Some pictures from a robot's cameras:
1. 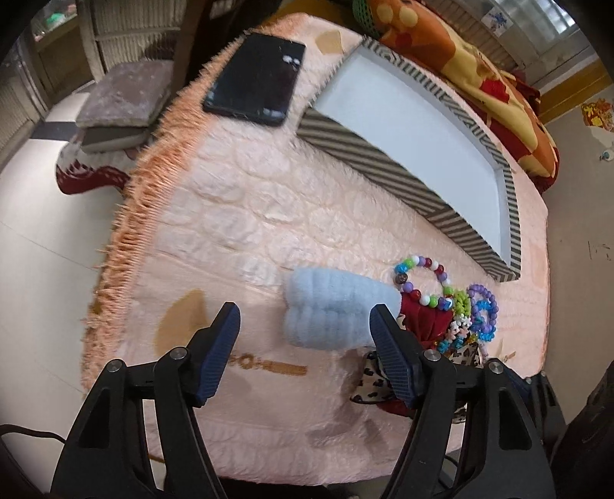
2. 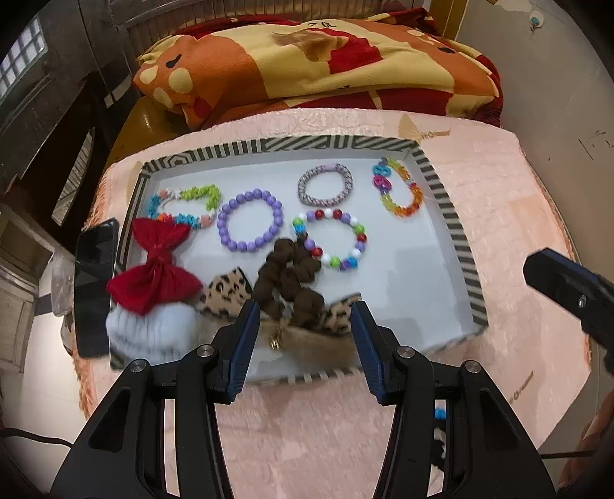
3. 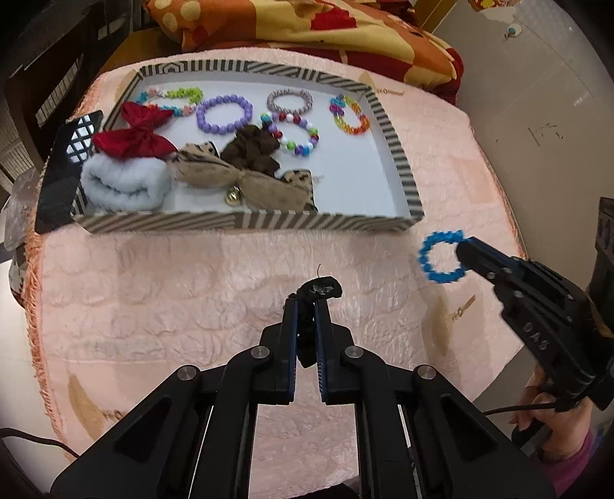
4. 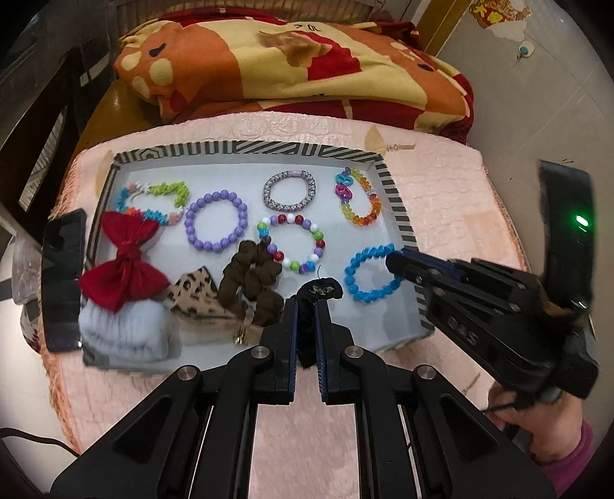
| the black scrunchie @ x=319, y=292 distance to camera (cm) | 12.6 |
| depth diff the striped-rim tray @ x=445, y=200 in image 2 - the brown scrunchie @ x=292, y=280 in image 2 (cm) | 2.8 |
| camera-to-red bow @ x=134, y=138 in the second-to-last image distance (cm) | 15.4 |
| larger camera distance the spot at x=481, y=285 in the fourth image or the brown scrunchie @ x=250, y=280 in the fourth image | brown scrunchie @ x=250, y=280 in the fourth image |
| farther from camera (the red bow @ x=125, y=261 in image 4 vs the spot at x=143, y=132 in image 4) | spot at x=143, y=132 in image 4 |
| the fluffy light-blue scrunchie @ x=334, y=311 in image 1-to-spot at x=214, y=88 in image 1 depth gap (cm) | 3.3 |
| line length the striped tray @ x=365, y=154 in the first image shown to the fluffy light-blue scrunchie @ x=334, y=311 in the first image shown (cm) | 12.3 |
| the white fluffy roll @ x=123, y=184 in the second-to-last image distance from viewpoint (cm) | 14.0 |
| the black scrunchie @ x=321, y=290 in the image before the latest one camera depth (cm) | 12.0 |
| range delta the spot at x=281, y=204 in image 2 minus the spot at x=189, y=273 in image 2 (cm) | 4.1 |
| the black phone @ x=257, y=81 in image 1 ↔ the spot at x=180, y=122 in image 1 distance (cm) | 8.2 |
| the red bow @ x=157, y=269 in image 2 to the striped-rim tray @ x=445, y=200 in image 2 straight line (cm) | 28.3 |
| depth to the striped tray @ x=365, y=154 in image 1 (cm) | 17.3 |
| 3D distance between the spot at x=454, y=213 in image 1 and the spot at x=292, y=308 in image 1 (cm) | 16.5 |
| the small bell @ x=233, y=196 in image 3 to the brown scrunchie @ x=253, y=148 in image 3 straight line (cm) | 5.0 |
